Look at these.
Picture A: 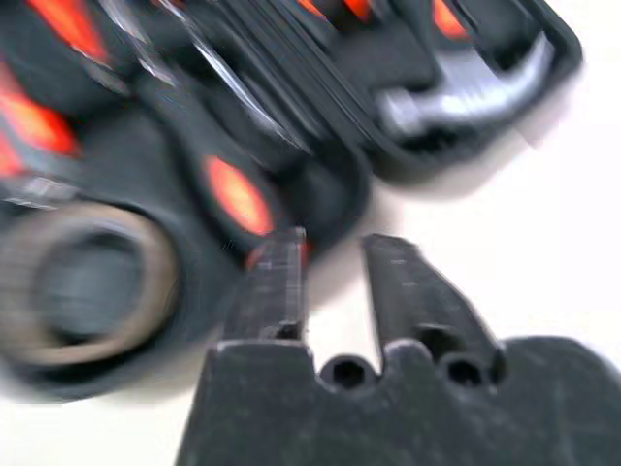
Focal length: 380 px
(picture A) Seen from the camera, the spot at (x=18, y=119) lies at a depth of 0.144 metres.
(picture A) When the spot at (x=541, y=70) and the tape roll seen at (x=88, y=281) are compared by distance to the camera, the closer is the tape roll seen at (x=88, y=281).
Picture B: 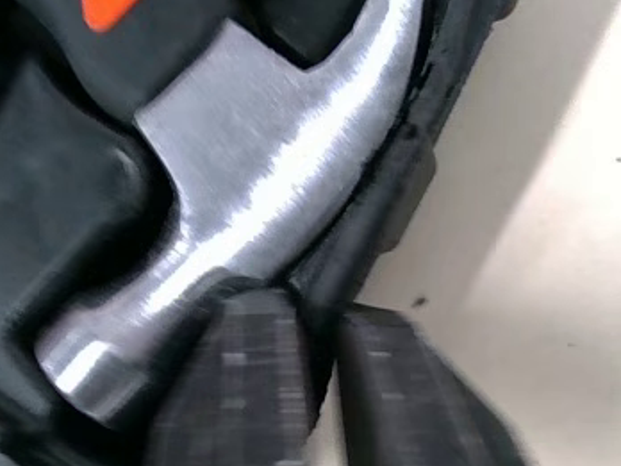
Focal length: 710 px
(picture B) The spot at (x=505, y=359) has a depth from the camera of 0.124 metres.
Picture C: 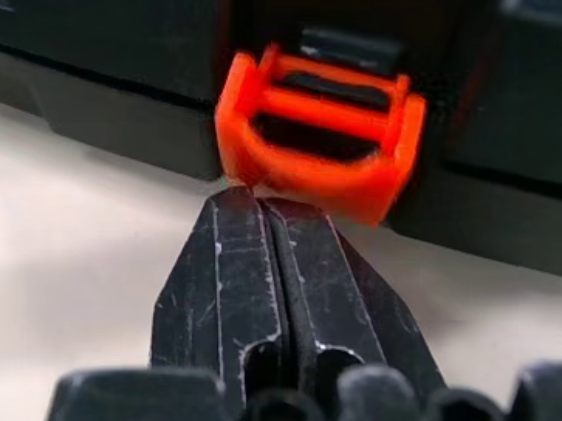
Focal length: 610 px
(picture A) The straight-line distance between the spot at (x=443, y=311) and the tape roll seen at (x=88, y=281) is 0.116 metres.
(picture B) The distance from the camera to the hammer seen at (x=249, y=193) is 0.103 metres.
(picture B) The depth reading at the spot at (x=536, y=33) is 0.132 metres.
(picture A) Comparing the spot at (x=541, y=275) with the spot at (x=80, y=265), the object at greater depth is the spot at (x=541, y=275).
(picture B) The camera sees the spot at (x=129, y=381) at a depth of 0.102 metres.
